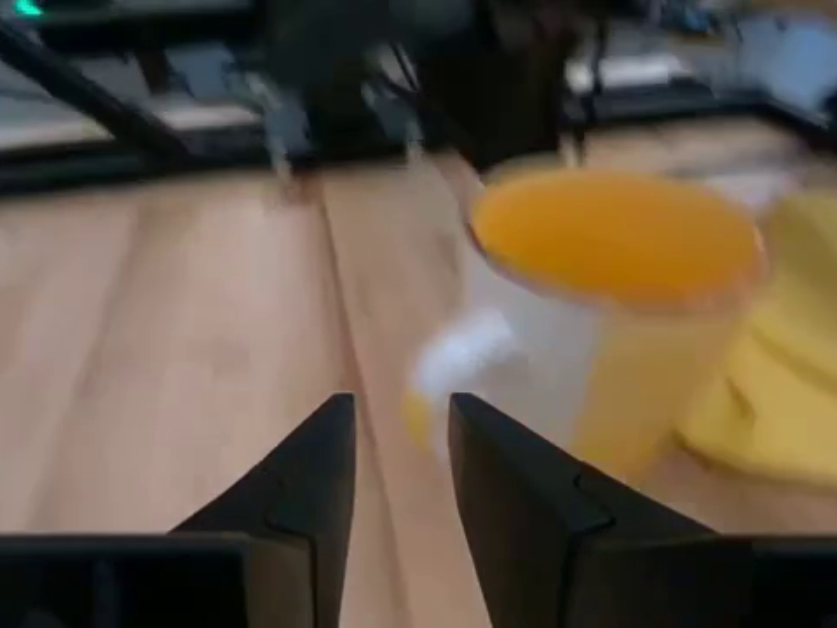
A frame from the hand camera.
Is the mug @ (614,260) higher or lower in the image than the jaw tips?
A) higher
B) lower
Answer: A
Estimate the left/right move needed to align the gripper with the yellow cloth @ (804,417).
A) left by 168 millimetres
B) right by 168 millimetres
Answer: B
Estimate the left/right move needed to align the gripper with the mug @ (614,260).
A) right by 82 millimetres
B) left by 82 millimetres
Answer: A
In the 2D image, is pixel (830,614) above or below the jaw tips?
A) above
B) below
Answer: B
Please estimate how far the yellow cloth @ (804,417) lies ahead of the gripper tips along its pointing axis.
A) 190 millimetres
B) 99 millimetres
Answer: B
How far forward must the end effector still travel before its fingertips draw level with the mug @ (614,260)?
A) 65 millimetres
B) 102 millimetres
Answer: B
